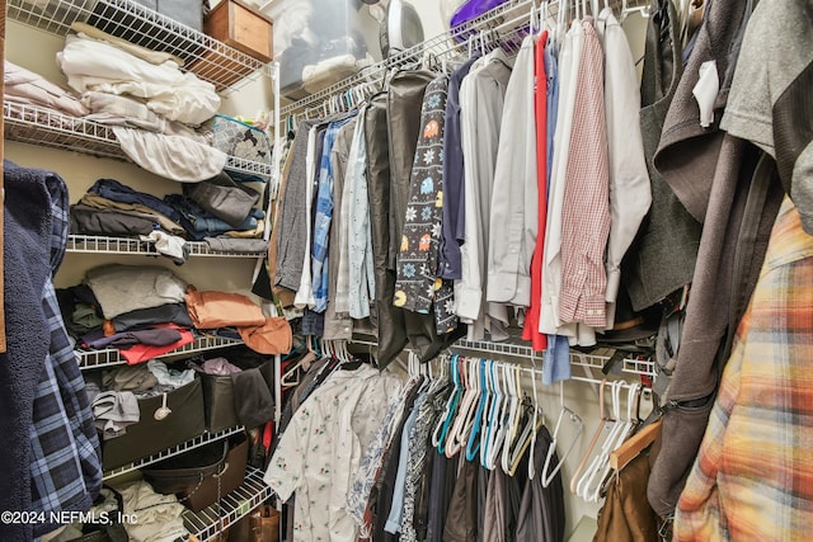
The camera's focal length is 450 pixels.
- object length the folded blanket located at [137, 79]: 50 centimeters.
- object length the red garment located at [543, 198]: 74 centimeters.
